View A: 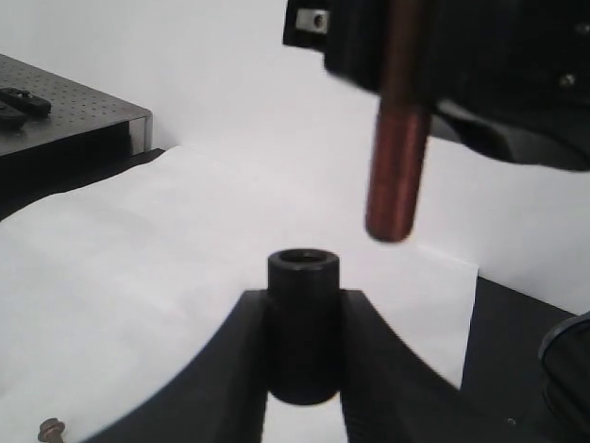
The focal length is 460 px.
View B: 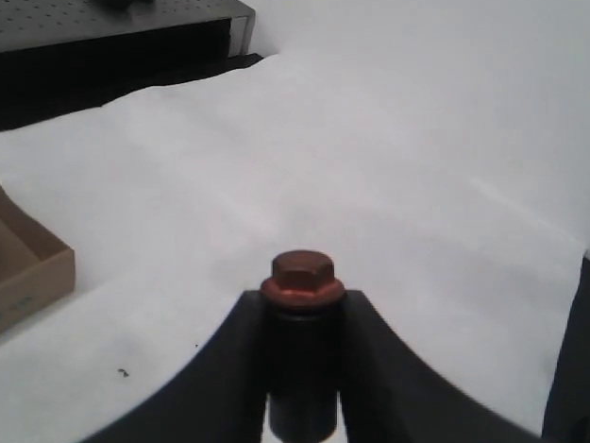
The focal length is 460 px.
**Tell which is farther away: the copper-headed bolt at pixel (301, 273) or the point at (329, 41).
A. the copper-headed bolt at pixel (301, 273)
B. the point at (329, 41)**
B.

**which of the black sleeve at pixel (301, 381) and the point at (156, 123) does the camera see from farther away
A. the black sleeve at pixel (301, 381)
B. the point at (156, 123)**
B.

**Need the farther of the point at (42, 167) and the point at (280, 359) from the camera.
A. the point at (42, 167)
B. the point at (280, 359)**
A.

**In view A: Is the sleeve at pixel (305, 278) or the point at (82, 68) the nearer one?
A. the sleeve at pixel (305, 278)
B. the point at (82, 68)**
A.

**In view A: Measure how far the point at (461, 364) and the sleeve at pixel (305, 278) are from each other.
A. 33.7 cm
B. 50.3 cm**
B.

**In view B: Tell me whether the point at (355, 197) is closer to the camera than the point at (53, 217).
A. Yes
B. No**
B.

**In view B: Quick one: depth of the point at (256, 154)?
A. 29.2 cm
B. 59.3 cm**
B.

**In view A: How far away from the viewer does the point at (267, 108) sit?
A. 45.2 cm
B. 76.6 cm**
B.

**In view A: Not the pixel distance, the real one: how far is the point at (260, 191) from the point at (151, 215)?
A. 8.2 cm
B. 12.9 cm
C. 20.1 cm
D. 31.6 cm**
C.

